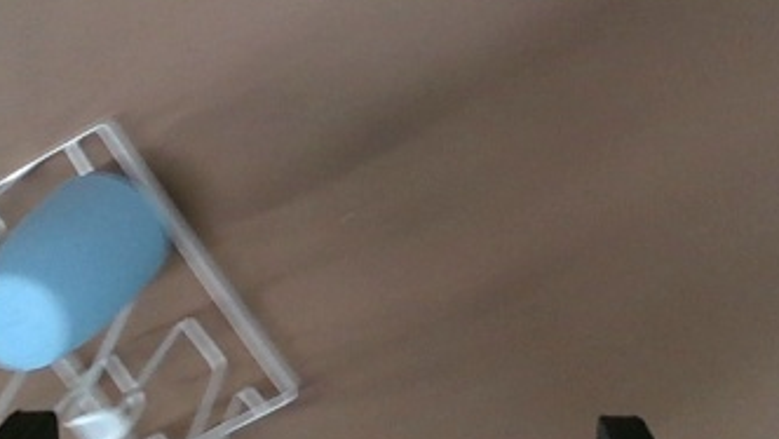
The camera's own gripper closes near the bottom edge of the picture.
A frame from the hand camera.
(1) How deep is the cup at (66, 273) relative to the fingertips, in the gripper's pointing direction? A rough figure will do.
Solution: That'd be 28 cm.
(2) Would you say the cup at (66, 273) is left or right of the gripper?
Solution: The answer is left.
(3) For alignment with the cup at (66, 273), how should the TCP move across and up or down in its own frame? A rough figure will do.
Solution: You'd move 15 cm to the left and 6 cm down.
